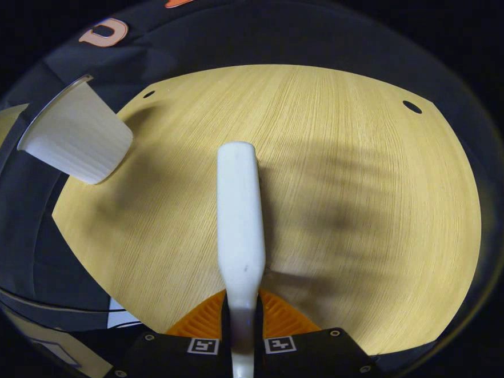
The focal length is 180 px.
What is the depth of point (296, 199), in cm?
16.4
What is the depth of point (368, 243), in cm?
13.0
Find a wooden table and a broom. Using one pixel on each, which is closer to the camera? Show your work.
Wooden table: pixel (326, 189), depth ≈ 15.9 cm
Broom: pixel (240, 211), depth ≈ 11.5 cm
Comparison: 11.5 < 15.9
Closer to the camera: broom
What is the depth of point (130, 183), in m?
0.243
